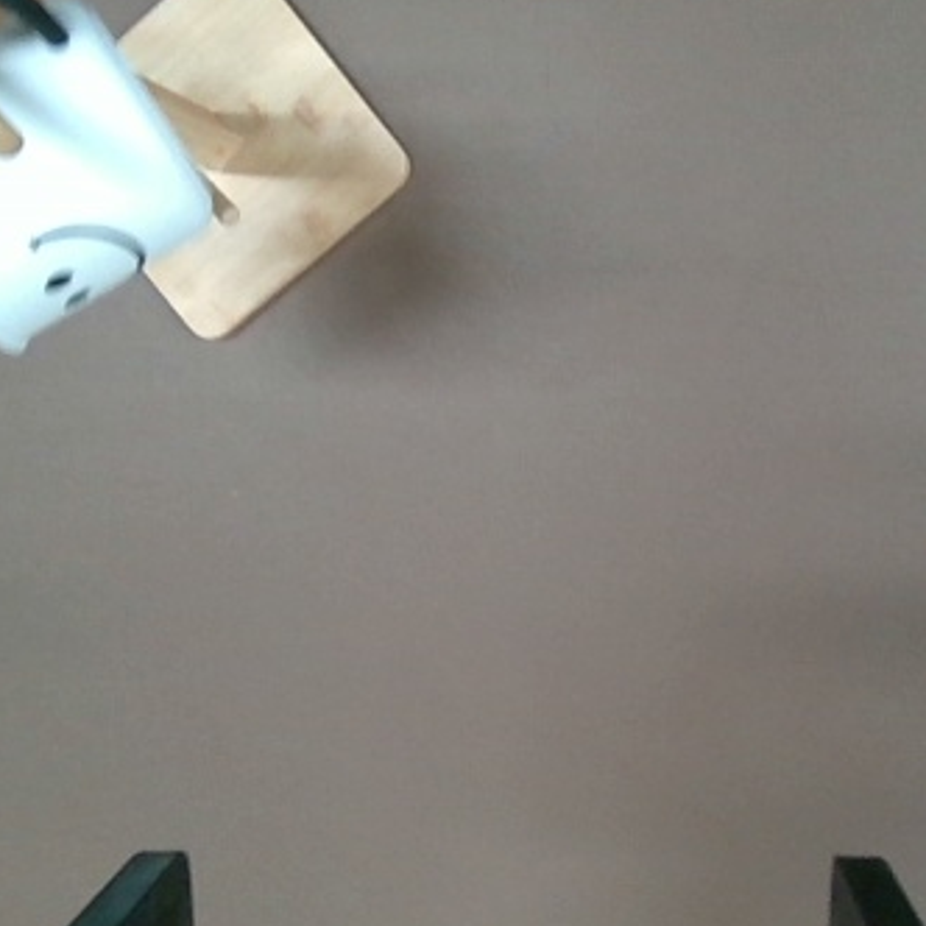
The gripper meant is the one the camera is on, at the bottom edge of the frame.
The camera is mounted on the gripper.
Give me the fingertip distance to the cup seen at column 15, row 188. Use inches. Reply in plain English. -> Measured from the fingertips, the cup seen at column 15, row 188 is 11.2 in away.
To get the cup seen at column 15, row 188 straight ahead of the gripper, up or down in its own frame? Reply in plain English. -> To aim directly at the cup seen at column 15, row 188, the end effector must shift, in its own frame, up.
